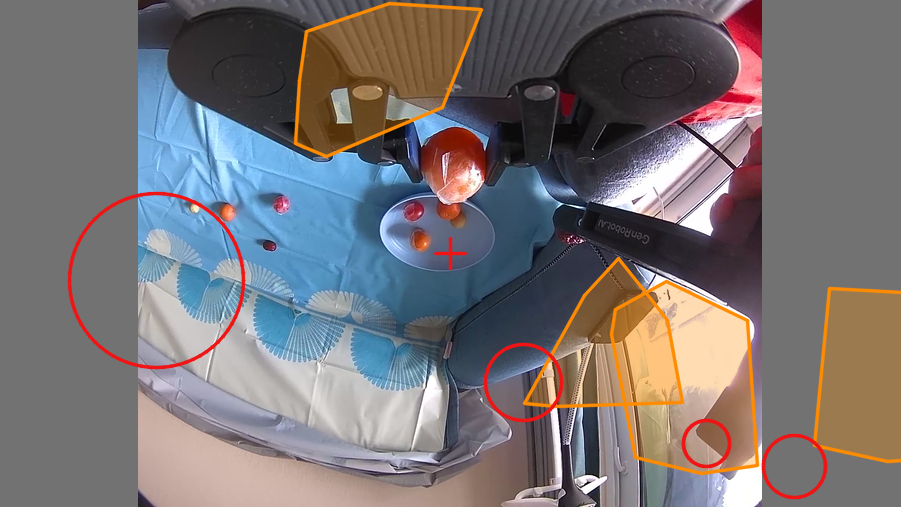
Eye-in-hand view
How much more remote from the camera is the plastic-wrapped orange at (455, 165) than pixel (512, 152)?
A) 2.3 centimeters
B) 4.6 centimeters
A
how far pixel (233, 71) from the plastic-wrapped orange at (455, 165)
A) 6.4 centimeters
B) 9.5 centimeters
B
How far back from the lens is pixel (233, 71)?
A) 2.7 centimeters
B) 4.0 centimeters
B
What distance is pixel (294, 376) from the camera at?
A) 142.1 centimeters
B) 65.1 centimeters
B
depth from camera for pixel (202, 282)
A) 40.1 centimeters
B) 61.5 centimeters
B
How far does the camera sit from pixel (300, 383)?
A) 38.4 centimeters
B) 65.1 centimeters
B
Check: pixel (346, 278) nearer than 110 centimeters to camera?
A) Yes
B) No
A
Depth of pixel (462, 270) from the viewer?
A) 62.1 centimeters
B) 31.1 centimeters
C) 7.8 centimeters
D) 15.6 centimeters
A
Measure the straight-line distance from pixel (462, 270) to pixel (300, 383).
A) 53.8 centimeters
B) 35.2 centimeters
A
